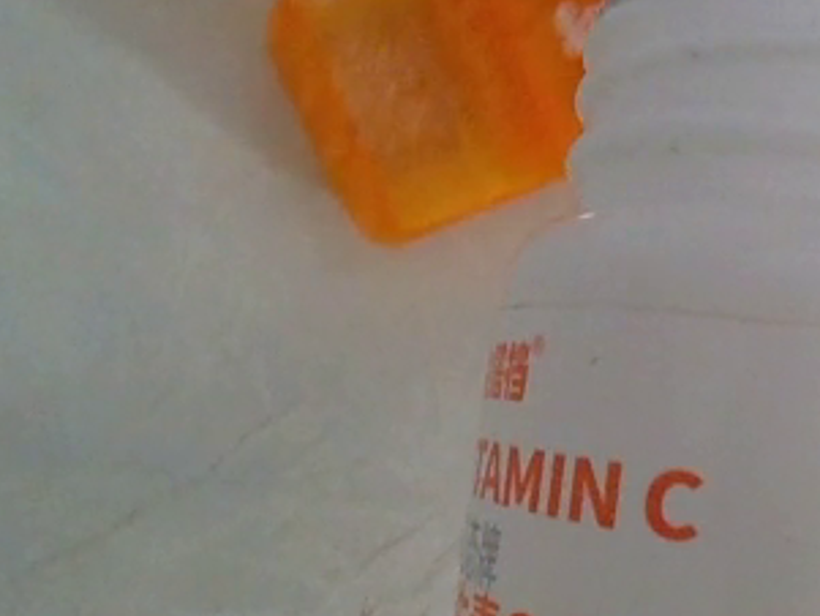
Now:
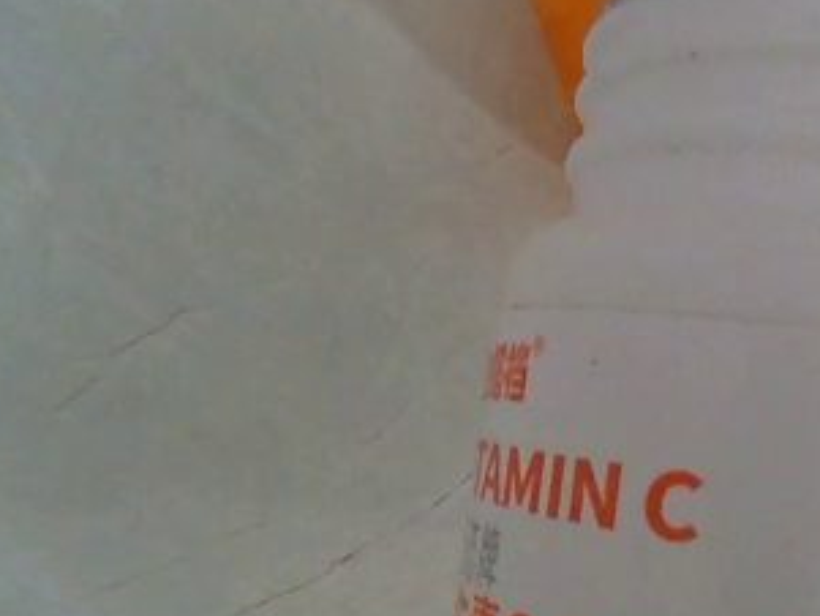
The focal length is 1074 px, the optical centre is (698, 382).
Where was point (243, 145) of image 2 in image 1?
[30, 167]
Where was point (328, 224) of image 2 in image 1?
[105, 230]
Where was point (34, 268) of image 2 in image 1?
out of view
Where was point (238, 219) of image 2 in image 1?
[25, 225]
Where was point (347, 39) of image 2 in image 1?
[116, 86]
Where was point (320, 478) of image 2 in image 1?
[103, 446]
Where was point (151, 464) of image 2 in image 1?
out of view
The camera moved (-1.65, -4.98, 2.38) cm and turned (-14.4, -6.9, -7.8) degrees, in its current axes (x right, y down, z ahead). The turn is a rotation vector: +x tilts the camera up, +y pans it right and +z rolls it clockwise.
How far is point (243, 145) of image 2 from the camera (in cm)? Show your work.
In image 1: (30, 167)
Lens distortion: too large to triangulate
Depth ≈ 11.5 cm
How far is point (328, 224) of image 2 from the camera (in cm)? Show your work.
In image 1: (105, 230)
Lens distortion: small
With the camera's turn undone = (105, 230) rotated by (14.4, 6.9, 7.8) degrees = (270, -118)
Parallax in y = -118 − 224 = -342 px
Pixels from centre = -118 − 382 = -500 px
Depth = (focal length × move down − pixels from centre × move ahead) ÷ parallax = (1074 × (-4.98) − (-500) × 2.38) ÷ (-342) = (-5348.52 − (-1190)) ÷ (-342) = -4158.52 ÷ (-342) = 12.2 cm
